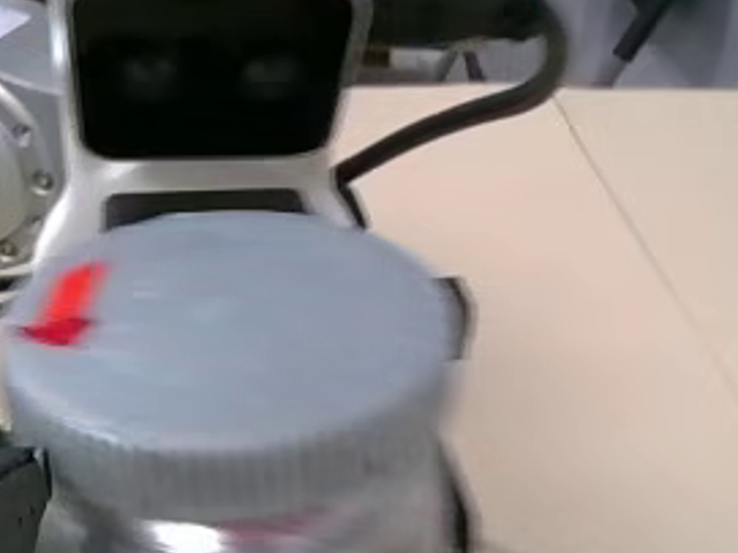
The camera sees the spot at (134, 134) at a depth of 0.169 m.
The spot at (74, 148) appears at a camera distance of 0.173 m.
From where the picture was taken, the spot at (428, 333) is about 0.112 m away.
Of the spot at (227, 69) and the spot at (284, 385), the camera is farther from the spot at (227, 69).
